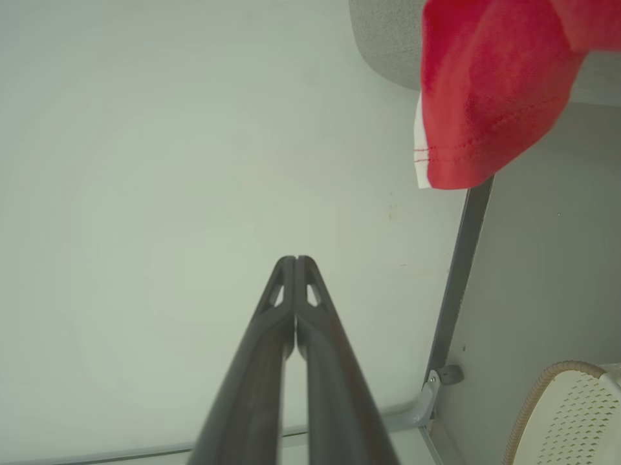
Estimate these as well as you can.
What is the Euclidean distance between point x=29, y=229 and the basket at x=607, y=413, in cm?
Roughly 95.6 cm.
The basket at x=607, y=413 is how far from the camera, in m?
Approximately 0.416 m.
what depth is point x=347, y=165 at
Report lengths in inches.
Approximately 23.2 in.
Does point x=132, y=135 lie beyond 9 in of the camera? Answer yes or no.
Yes
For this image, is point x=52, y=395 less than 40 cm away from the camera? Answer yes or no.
No
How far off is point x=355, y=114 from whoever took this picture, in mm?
Approximately 553 mm.
